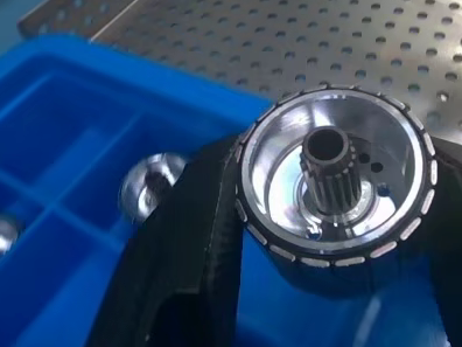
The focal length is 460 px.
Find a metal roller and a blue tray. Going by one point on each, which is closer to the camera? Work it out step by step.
Metal roller: at (338, 165), depth: about 7.7 cm
Blue tray: at (50, 137), depth: about 20.9 cm
Depths: 7.7 < 20.9
Closer to the camera: metal roller
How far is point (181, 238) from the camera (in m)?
0.07
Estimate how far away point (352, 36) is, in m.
0.28
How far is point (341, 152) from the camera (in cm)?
7.8
